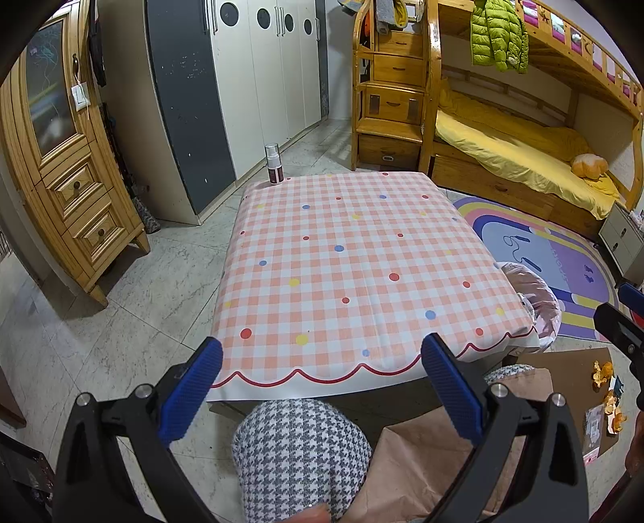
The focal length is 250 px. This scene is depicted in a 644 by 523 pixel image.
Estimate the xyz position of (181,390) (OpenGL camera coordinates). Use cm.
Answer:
(-5.0, -4.2, -7.1)

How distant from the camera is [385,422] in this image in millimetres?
566

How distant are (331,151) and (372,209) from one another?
1553 mm

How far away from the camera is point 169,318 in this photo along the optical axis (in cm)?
80.5

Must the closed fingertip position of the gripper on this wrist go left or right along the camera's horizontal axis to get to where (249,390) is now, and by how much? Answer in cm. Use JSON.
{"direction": "left", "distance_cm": 8.0}

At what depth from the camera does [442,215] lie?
446 millimetres

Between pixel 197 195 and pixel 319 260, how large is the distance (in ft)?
3.333

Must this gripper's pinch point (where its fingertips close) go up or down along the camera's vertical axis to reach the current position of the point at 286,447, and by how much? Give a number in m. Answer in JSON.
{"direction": "down", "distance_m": 0.138}

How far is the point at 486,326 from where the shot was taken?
27.5cm

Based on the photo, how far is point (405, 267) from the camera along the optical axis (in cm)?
35.5

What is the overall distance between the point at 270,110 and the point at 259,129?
0.654ft

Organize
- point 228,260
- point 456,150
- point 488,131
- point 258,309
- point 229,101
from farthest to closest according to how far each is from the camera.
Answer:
1. point 488,131
2. point 456,150
3. point 229,101
4. point 228,260
5. point 258,309

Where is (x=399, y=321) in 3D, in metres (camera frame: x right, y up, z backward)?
(0.098, -0.061, -0.294)

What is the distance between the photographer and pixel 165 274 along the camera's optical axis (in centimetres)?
95.6

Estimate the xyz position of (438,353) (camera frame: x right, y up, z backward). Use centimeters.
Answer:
(4.9, -3.4, -9.1)

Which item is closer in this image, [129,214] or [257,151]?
[129,214]

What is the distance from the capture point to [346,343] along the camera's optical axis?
27.8 centimetres

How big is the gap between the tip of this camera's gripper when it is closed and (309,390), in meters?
0.146

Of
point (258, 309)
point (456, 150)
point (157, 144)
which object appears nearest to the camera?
point (258, 309)

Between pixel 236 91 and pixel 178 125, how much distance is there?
472 mm

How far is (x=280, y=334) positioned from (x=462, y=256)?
0.312m

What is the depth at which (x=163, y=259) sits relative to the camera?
1024 mm

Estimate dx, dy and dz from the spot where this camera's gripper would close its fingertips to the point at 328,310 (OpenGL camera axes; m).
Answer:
(0.009, -0.014, -0.181)

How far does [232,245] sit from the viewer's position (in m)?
0.421

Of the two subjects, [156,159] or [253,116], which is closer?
[156,159]

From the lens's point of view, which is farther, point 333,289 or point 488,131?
point 488,131

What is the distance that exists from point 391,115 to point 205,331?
169.5cm
